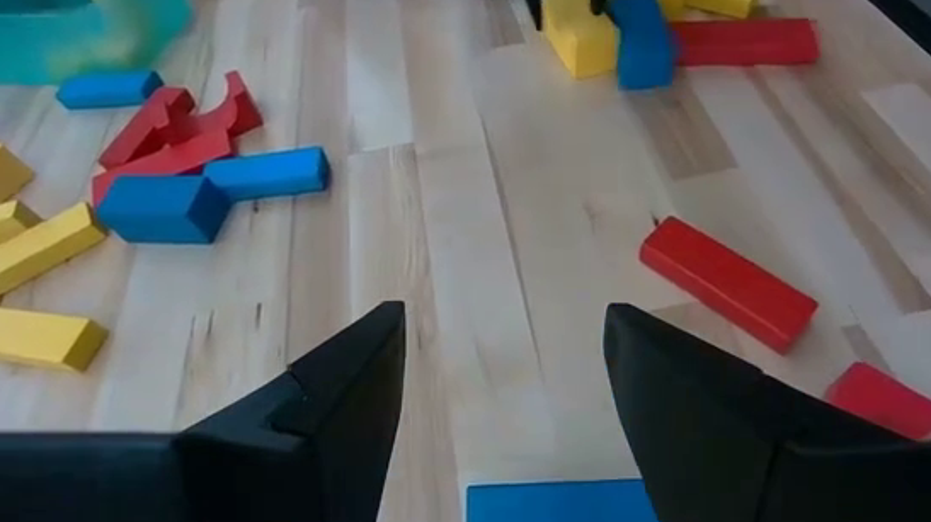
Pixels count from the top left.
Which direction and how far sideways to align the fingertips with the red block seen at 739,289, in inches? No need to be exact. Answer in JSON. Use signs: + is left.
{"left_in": -4}
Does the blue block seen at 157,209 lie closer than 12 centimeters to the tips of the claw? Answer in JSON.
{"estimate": false}
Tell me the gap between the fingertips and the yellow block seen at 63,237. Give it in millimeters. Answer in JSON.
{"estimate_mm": 326}
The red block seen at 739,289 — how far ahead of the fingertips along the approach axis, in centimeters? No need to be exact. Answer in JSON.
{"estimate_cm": 12}
